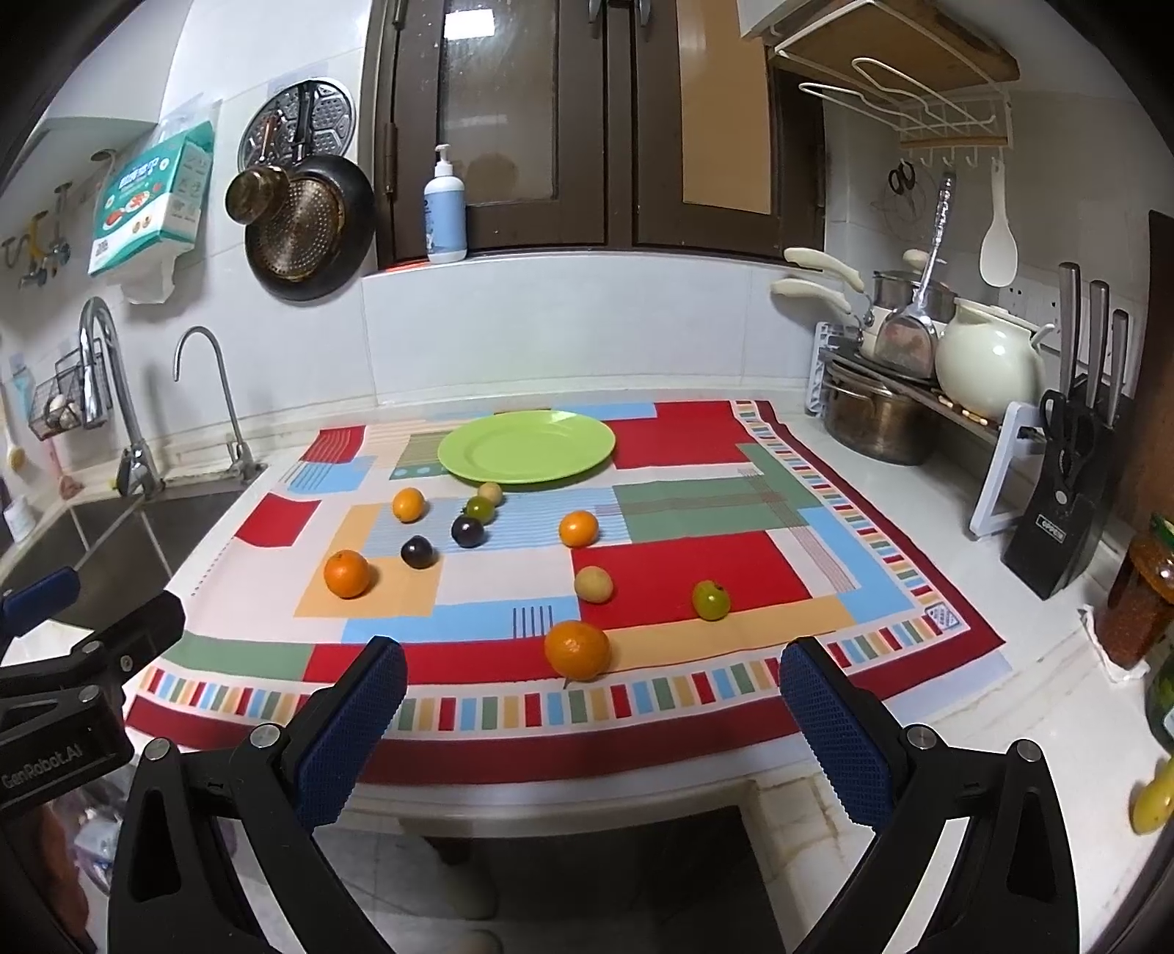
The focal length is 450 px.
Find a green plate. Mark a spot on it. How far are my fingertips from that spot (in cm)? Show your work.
Where the fingertips would meet: at (597, 629), depth: about 12.9 cm
Green plate: at (519, 445), depth: about 58.2 cm
Forward = object depth - fingertip depth = 58.2 - 12.9 = 45.3 cm
Right of the fingertips: about -9.8 cm
Down from the fingertips: about -11.3 cm
Distance = sqrt(forward^2 + right^2 + down^2) = sqrt(45.3^2 + (-9.8)^2 + (-11.3)^2) = 47.7 cm
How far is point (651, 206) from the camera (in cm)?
59.6
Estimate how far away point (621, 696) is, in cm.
26.2
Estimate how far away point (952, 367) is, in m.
0.39
